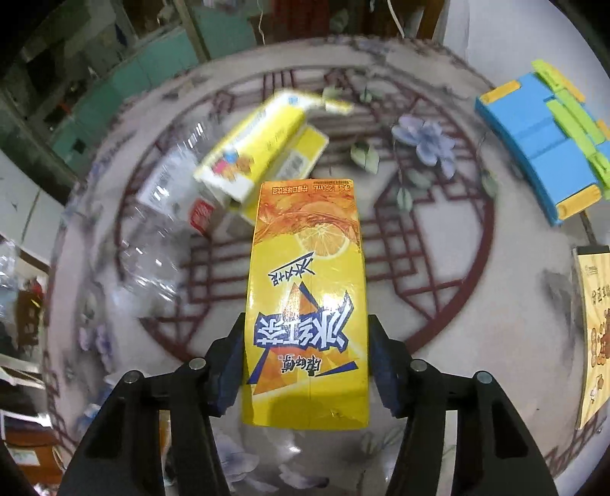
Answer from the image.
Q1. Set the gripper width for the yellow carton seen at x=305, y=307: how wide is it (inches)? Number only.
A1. 2.1

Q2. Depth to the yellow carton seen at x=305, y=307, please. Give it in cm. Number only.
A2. 10.2

